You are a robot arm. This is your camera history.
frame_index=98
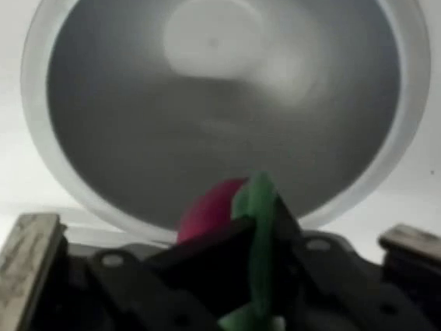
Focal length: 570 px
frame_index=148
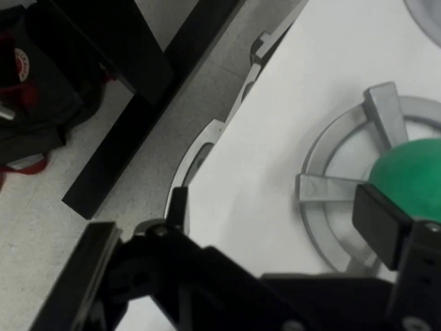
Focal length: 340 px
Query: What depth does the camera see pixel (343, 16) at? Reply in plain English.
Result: About 25.0 cm.
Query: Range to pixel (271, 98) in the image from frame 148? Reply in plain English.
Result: I'd say 24.4 cm.
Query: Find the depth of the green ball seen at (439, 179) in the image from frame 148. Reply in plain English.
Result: Estimated at 15.7 cm.
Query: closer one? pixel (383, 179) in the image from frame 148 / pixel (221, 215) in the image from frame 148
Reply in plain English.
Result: pixel (383, 179) in the image from frame 148
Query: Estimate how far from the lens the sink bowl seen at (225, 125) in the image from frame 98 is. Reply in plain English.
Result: 25.4 cm.
